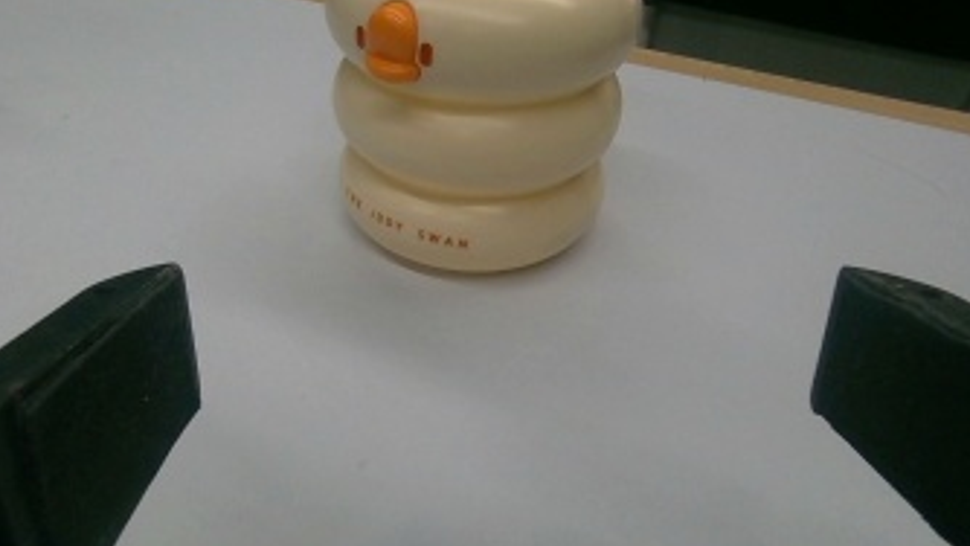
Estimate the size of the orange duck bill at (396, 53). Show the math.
Actual span ≈ 2.1 cm
Opposite edges: (376, 9), (409, 80)
Span in the image = √((409 - 376)² + (80 - 9)²) = 78 px
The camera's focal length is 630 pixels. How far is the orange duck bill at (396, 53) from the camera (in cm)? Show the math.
Depth = focal length · actual span / span in the image = 630 · 2.1 / 78 = 17.0 cm
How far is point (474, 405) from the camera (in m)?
0.184
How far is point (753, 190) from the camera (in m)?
0.281
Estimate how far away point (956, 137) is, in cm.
33.2
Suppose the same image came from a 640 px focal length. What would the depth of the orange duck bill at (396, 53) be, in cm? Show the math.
Depth = focal length · actual span / span in the image = 640 · 2.1 / 78 = 17.2 cm
